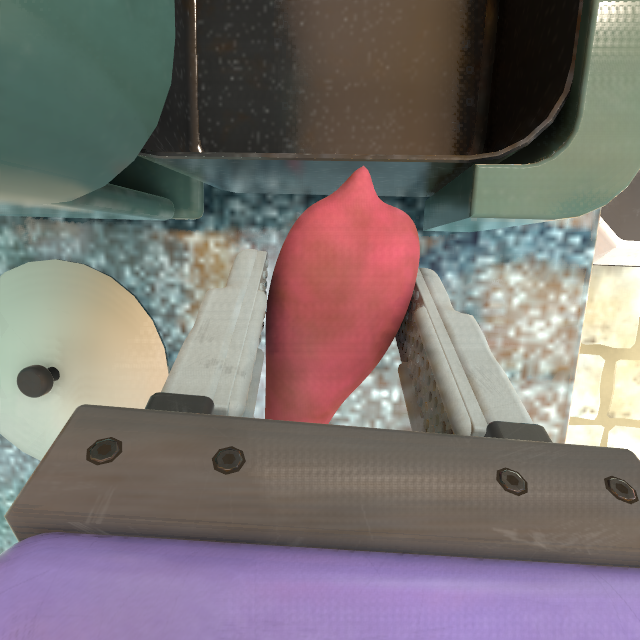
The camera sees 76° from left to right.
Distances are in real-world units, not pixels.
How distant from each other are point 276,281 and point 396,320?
1.62 inches

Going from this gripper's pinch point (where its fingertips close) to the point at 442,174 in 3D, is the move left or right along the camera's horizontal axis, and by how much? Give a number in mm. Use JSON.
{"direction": "right", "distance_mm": 57}

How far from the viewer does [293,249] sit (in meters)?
0.130

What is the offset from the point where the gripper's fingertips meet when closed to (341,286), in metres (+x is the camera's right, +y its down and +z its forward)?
(0.001, 0.000, -0.026)

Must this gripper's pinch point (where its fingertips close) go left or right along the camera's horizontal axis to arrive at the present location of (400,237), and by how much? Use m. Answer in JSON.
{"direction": "right", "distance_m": 0.020}

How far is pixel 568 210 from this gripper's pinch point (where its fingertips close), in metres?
0.105

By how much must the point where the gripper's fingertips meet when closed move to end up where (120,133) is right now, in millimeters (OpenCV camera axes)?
(-84, -63, 9)

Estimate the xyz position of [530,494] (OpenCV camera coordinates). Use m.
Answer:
(0.032, 0.026, 0.061)

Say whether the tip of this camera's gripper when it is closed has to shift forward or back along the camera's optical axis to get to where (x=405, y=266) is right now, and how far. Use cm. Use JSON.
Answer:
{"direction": "back", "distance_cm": 2.7}

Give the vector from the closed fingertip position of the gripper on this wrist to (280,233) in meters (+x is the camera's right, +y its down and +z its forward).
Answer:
(-0.039, -0.064, 0.196)

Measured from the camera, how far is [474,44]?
0.924 ft

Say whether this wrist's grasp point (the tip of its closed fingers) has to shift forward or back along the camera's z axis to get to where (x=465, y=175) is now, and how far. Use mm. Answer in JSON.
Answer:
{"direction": "forward", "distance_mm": 33}

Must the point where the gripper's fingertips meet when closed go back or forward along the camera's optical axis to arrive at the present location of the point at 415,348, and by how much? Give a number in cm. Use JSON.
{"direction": "back", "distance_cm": 2.4}

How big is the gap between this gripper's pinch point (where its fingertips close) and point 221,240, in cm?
23.0

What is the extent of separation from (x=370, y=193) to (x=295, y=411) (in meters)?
0.076

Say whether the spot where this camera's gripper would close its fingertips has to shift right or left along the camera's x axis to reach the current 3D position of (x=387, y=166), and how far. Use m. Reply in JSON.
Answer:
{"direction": "right", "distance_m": 0.027}

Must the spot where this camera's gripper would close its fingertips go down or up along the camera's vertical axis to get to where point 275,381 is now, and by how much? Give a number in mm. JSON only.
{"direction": "down", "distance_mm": 32}

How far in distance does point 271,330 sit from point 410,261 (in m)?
0.051

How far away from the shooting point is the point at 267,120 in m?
0.304

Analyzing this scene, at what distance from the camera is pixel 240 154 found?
188 millimetres
